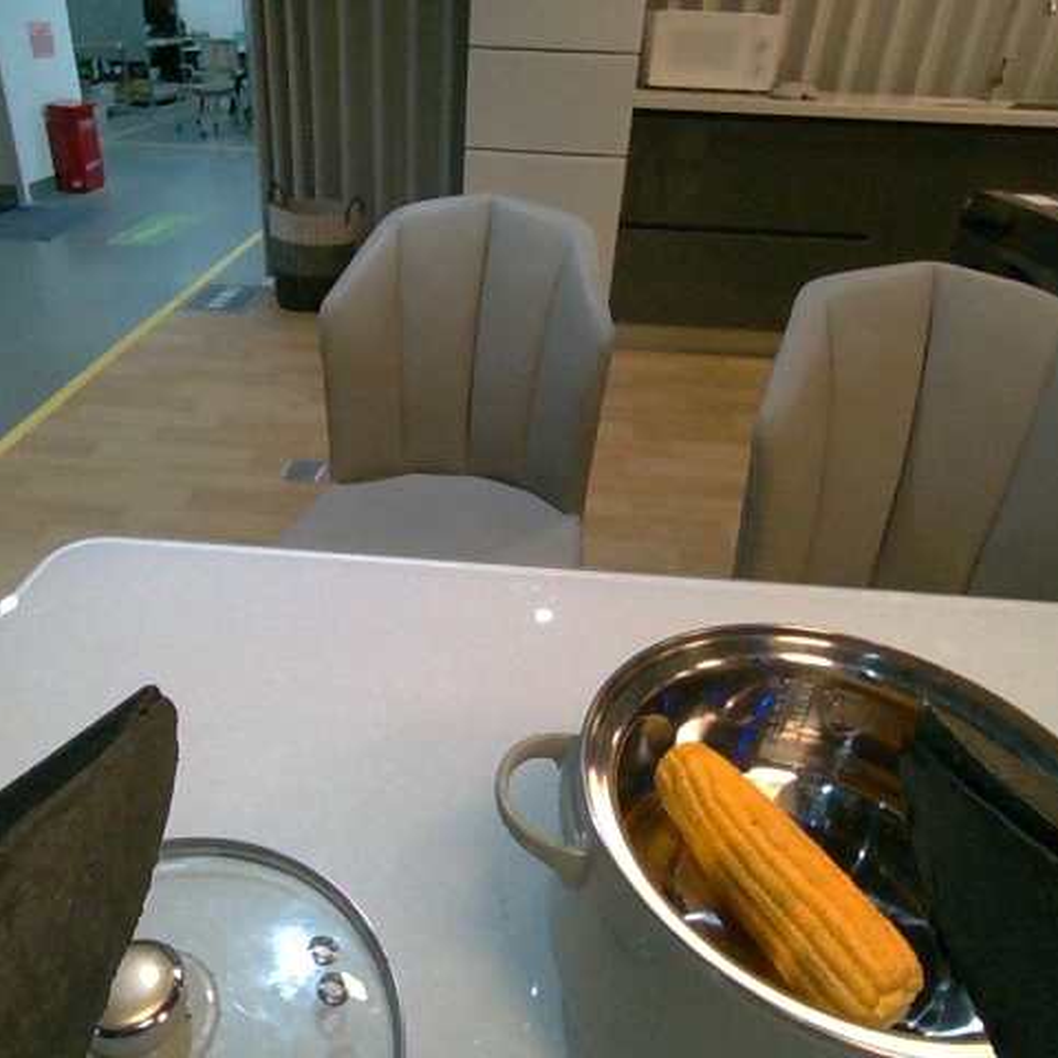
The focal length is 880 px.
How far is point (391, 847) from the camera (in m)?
0.53
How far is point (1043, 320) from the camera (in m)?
1.09
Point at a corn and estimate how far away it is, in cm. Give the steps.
Location: (783, 878)
Endpoints: (660, 760), (898, 1018)
Apparent size = sqrt((898 - 660)^2 + (1018 - 760)^2) = 351 px
Actual size: about 15.0 cm
Depth = focal length * actual size / apparent size = 880 * 15.0 / 351 = 37.6 cm
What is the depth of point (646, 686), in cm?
44.9
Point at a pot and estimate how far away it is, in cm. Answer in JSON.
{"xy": [602, 957], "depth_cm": 37.3}
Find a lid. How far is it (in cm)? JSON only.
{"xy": [254, 973], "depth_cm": 44.7}
